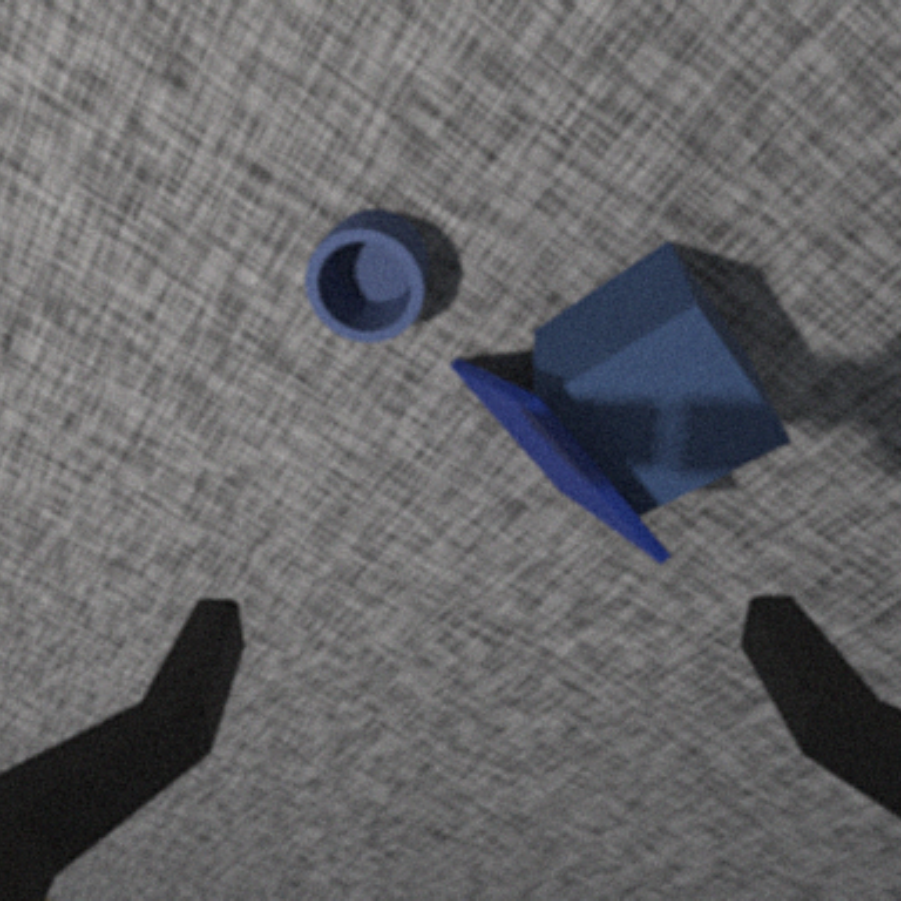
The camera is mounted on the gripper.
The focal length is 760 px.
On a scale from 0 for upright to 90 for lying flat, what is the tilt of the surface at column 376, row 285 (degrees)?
Approximately 90 degrees
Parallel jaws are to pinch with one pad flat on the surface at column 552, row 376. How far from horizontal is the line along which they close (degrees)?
Approximately 1 degree
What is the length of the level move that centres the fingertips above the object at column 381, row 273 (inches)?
Approximately 1.8 inches
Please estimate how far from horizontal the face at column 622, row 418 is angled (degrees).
Approximately 0 degrees
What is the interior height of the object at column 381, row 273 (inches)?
Approximately 0.9 inches
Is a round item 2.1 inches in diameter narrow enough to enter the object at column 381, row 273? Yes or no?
No
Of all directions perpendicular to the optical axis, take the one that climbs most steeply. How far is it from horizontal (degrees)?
Approximately 35 degrees
